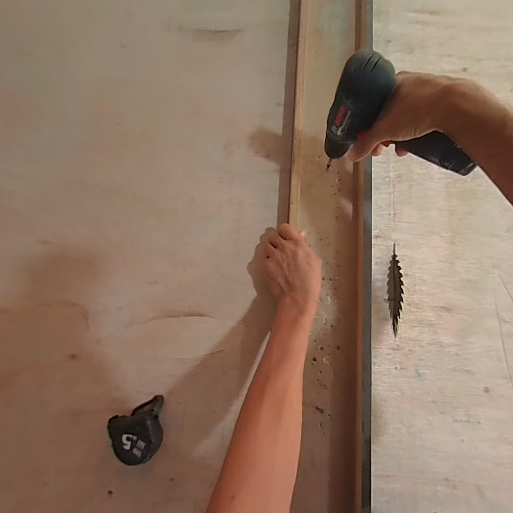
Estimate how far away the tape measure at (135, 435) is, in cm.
44.1
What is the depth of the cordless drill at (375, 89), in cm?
35.8
